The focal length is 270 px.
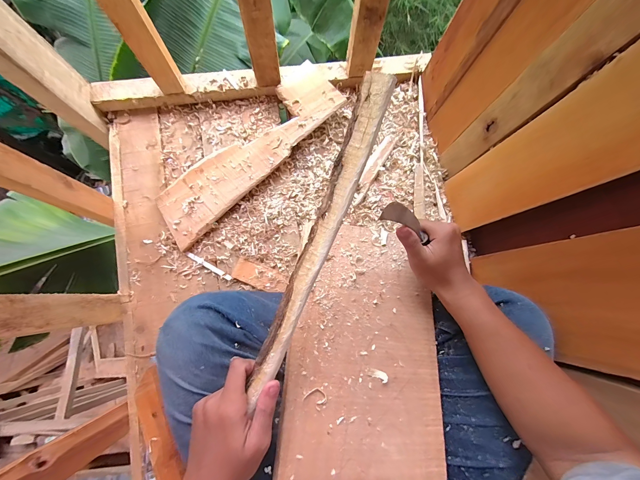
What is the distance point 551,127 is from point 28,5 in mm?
1826

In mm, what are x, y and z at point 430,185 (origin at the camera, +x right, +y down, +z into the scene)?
(244, -121, 595)

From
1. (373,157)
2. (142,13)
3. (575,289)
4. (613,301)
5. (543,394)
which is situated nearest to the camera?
(543,394)

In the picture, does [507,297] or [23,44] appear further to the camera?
[23,44]

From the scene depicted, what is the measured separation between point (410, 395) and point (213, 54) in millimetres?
1404

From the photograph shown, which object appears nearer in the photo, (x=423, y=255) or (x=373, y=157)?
(x=423, y=255)

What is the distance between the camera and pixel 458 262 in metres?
0.331

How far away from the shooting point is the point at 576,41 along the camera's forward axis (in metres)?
0.302

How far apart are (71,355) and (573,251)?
2128 millimetres

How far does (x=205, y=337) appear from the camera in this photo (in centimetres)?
30.2

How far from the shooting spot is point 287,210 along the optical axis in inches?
22.68

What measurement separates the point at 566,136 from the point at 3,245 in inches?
45.29

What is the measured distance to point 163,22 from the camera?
1.111 m

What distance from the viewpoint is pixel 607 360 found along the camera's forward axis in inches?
12.84

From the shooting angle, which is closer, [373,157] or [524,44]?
[524,44]

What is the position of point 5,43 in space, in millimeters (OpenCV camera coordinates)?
(-468, -292, 402)

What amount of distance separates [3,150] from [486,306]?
2.158 ft

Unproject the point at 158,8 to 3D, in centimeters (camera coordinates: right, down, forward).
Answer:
(-65.0, -93.1, 109.0)

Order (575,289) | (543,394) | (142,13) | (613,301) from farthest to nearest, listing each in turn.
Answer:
(142,13)
(575,289)
(613,301)
(543,394)

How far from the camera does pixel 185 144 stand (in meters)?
0.596

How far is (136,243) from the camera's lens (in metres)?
0.554

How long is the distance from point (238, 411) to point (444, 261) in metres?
0.274

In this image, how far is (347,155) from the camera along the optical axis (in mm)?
254
